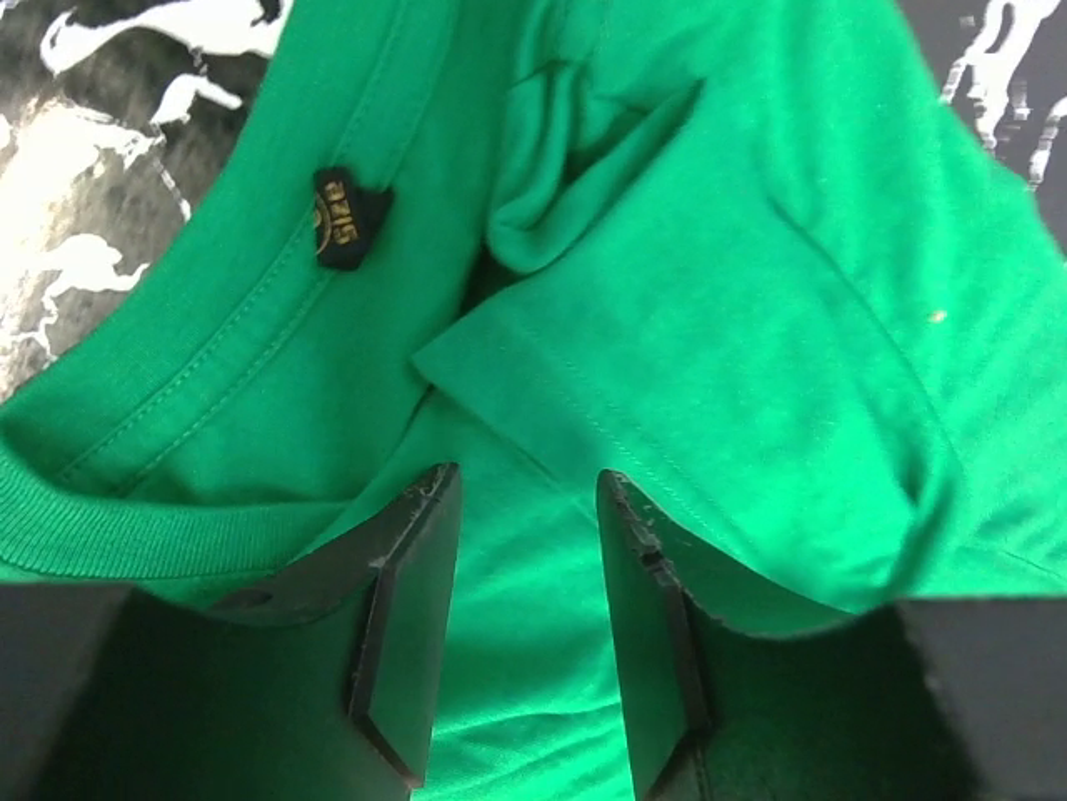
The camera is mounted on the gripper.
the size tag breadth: 1.3 cm.
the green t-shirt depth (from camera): 16.2 cm.
